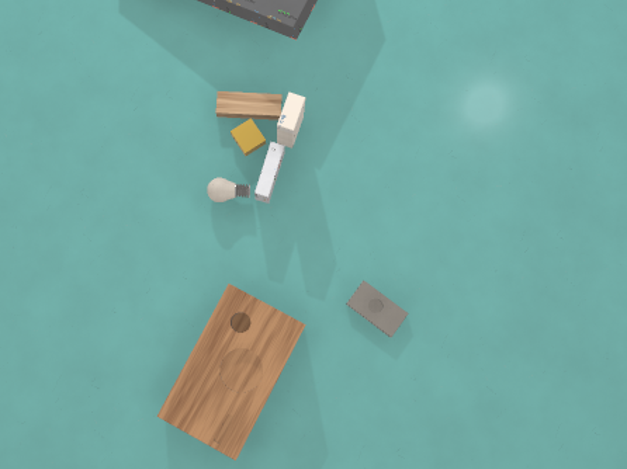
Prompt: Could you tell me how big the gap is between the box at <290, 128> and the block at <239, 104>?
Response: approx. 0.5 centimeters

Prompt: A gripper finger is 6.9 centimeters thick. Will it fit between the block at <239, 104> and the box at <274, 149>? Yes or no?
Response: no

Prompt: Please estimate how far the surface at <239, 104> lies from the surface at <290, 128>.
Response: approx. 9.7 centimeters

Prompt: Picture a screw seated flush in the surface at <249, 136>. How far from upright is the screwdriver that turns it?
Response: approx. 0°

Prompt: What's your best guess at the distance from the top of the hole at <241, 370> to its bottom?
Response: approx. 0.6 centimeters

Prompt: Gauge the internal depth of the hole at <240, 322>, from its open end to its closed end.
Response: approx. 2.7 centimeters

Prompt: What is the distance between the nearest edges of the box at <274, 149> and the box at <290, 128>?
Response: approx. 1.0 centimeters

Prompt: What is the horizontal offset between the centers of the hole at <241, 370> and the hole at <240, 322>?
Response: approx. 5.0 centimeters

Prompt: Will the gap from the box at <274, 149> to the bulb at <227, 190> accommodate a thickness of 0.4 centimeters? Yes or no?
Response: yes

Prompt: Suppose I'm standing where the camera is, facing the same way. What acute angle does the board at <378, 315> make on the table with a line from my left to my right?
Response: approx. 37°

